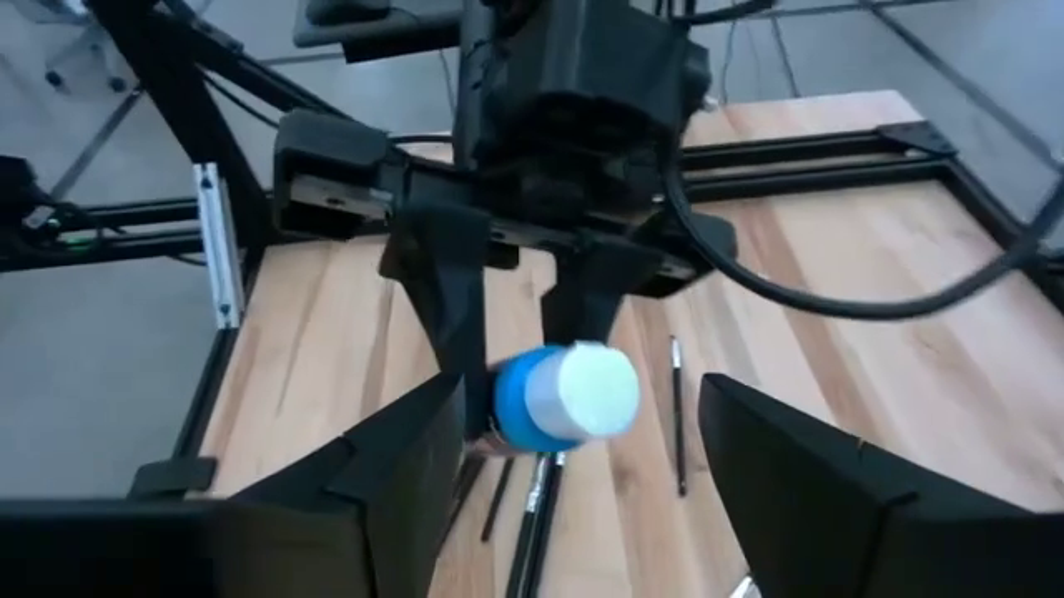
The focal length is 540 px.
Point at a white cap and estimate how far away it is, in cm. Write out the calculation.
Pixel: (582, 384)
Endpoints: (526, 392), (639, 392)
Span in the image = 639 − 526 = 113 px
True span ≈ 3.2 cm
Distance = focal length × true span ÷ span in the image = 540 × 3.2 ÷ 113 = 15.3 cm
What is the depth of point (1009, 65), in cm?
229.0
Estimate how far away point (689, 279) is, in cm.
24.7
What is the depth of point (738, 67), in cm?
242.5
